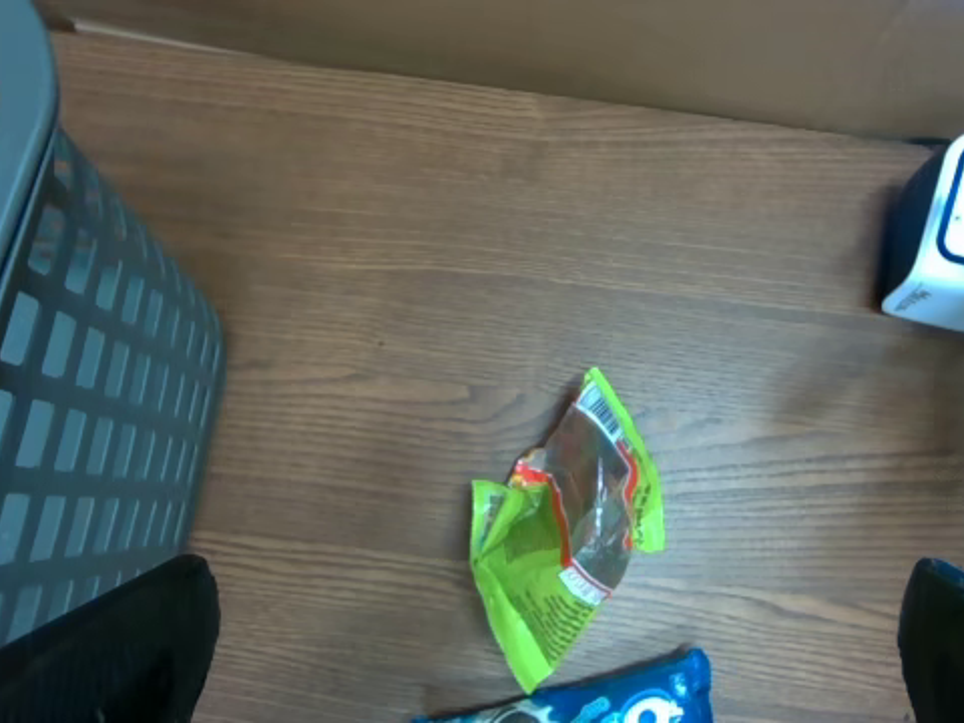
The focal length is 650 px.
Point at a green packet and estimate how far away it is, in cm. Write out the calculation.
Pixel: (563, 523)
Endpoints: (484, 604), (646, 448)
Size in the image = √((646 − 484)² + (604 − 448)²) = 225 px
Actual size ≈ 14.6 cm
Distance from the camera = focal length × actual size ÷ size in the image = 650 × 14.6 ÷ 225 = 42.2 cm
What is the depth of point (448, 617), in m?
0.444
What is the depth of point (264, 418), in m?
0.470
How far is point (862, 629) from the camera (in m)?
0.456
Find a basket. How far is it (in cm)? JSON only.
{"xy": [63, 332], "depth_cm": 26.8}
